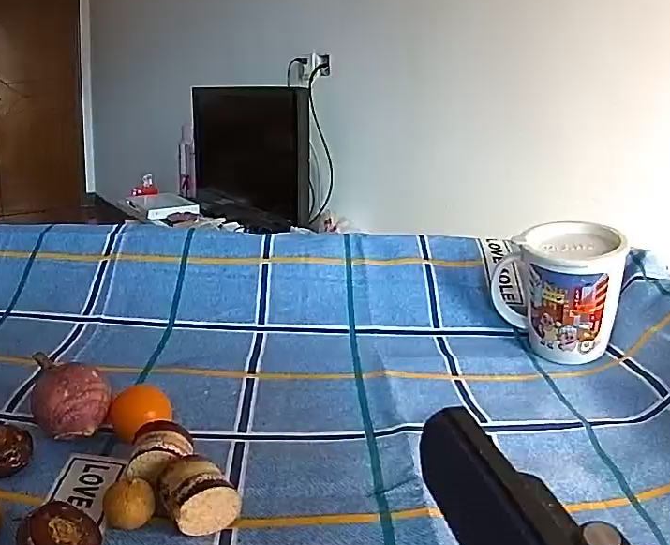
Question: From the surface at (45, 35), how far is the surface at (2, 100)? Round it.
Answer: distance from the surface at (45, 35) to the surface at (2, 100) is roughly 0.6 metres

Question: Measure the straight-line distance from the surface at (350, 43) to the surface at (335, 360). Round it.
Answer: Taking depth into account, the surface at (350, 43) and the surface at (335, 360) are 1.5 metres apart.

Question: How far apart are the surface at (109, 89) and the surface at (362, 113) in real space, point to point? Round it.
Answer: The actual distance between the surface at (109, 89) and the surface at (362, 113) is close to 2.8 metres.

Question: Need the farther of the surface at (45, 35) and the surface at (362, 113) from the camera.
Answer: Of the surface at (45, 35) and the surface at (362, 113), the more remote from the camera is the surface at (45, 35).

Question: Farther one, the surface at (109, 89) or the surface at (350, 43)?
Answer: Seen from the camera, of the surface at (109, 89) and the surface at (350, 43) the further one is the surface at (109, 89).

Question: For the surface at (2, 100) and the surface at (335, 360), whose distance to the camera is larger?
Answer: Seen from the camera, of the surface at (2, 100) and the surface at (335, 360) the further one is the surface at (2, 100).

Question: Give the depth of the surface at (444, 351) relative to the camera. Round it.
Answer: The distance between the lens and the surface at (444, 351) is 0.5 metres.

